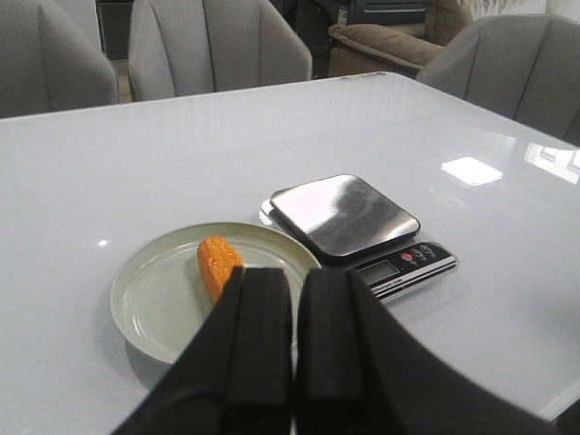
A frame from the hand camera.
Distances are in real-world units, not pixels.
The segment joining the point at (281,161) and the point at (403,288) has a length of 330 mm.
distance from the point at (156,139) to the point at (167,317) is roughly 413 mm
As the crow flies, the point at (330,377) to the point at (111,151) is 710 mm.
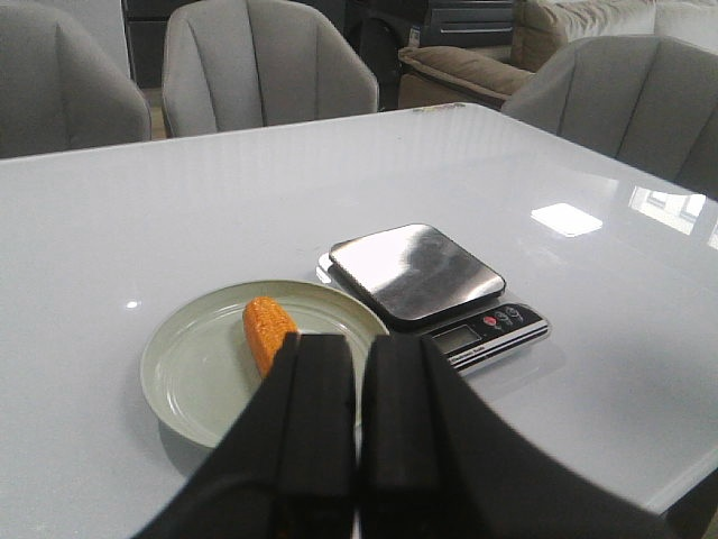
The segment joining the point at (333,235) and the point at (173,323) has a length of 251 mm.
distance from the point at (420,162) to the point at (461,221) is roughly 201 mm
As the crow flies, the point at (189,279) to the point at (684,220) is 663 mm.
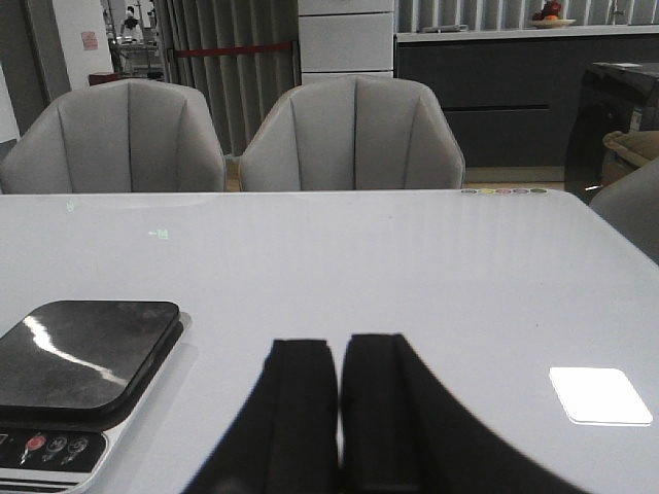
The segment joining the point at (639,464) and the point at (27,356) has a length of 446 mm.
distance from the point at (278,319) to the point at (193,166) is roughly 710 mm
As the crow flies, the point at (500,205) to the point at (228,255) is 430 mm.
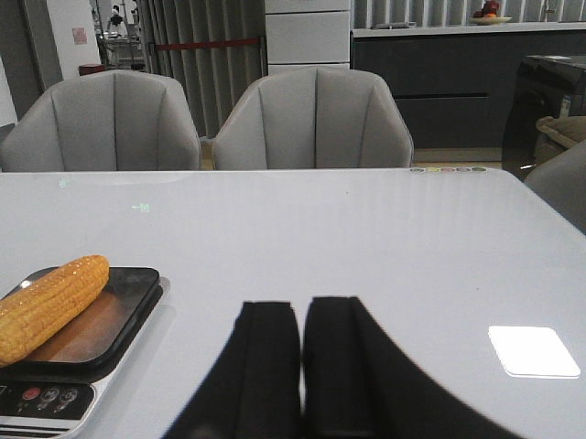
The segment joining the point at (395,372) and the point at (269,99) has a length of 1130 mm.
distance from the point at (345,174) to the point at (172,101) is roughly 542 mm
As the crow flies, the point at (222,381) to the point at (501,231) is 604 mm.
